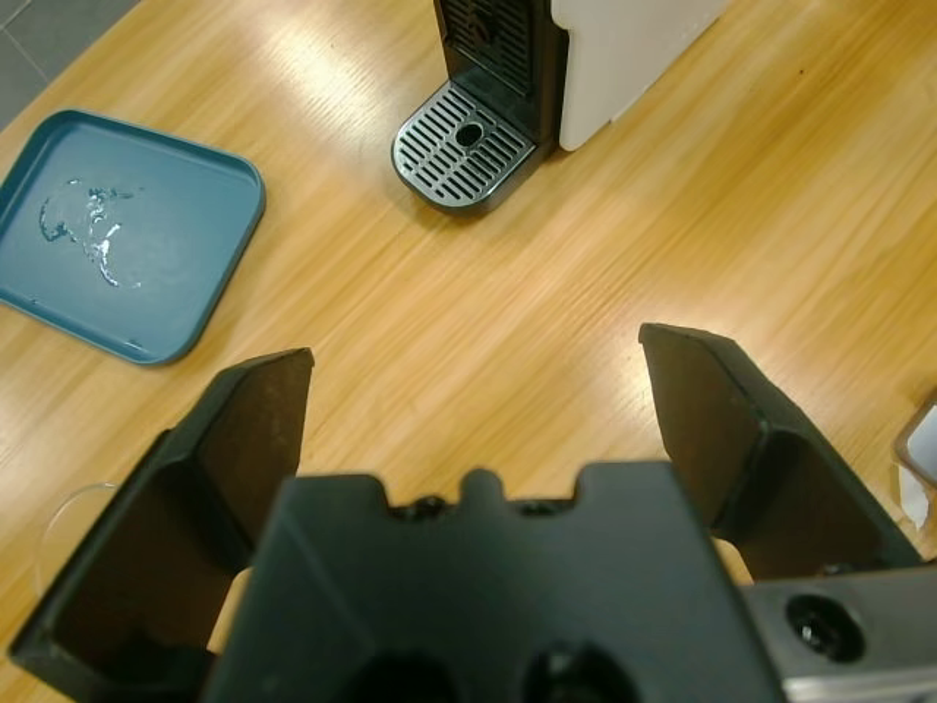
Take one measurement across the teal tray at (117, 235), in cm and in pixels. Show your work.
Actual size ≈ 17.0 cm
Edges: (69, 333), (161, 135)
Size in the image = sqrt((161 - 69)^2 + (333 - 135)^2) = 218 px
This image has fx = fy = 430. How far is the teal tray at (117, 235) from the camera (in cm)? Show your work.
Distance from the camera = focal length * actual size / size in the image = 430 * 17.0 / 218 = 33.5 cm
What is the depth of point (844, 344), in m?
0.268
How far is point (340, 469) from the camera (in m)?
0.285
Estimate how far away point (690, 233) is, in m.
0.292
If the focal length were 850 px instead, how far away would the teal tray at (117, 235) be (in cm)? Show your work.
Distance from the camera = focal length * actual size / size in the image = 850 * 17.0 / 218 = 66.3 cm
